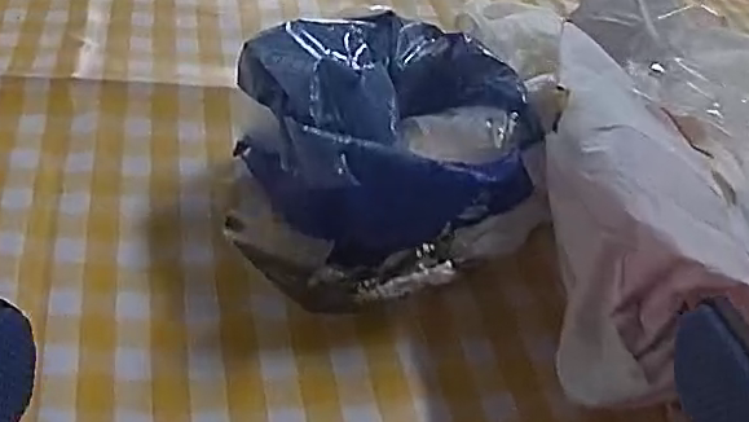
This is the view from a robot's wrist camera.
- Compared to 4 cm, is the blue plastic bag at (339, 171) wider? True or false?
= True
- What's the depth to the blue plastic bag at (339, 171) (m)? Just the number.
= 0.224
